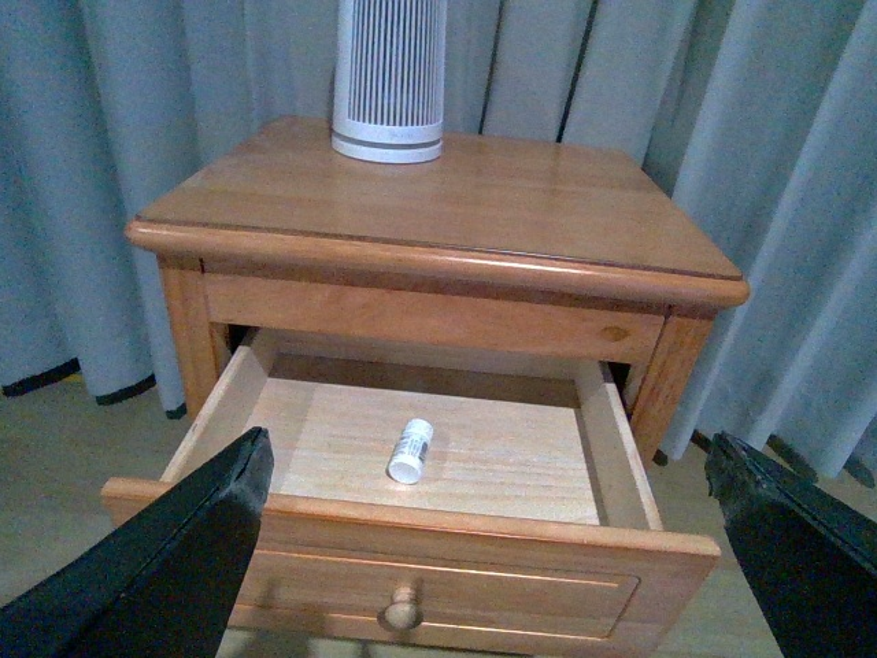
Question: By how much, and which way, is the drawer located at column 528, row 544 off to the side of the gripper (inches)? Count left as positive.
Answer: -1.8

Question: how far till the fingertips are even with the drawer located at column 528, row 544
(Unit: inches)
Answer: 5.6

